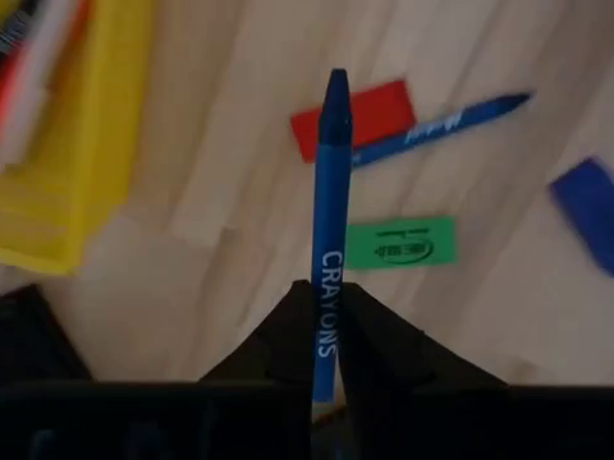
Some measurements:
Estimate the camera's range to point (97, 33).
5 in or so.
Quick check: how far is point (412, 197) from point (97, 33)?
That's roughly 5 in.
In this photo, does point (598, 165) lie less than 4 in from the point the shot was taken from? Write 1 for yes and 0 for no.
0
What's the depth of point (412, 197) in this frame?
7 in from the camera.
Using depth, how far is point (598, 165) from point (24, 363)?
Close to 10 in.
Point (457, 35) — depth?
7 in.
